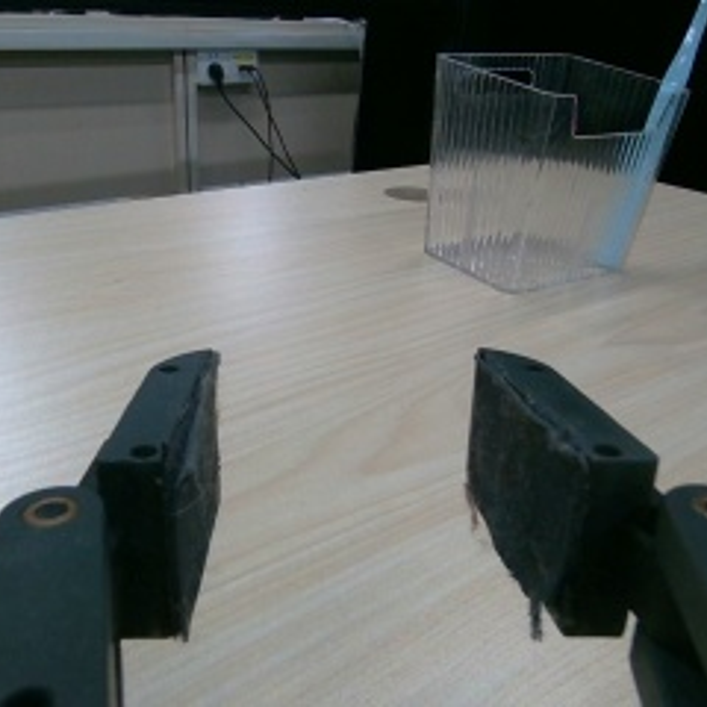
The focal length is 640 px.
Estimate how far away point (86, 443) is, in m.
0.219
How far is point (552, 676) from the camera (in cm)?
14.8
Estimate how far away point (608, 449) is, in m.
0.072
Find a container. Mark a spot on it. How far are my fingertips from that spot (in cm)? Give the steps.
Where the fingertips would meet: at (353, 389), depth ≈ 11.2 cm
Container: at (531, 163), depth ≈ 31.3 cm
Ahead = object depth - fingertip depth = 31.3 - 11.2 = 20.1 cm
Right of the fingertips ≈ 10.7 cm
Down from the fingertips ≈ -9.9 cm
Distance = sqrt(ahead^2 + right^2 + down^2) = sqrt(20.1^2 + 10.7^2 + (-9.9)^2) = 24.8 cm
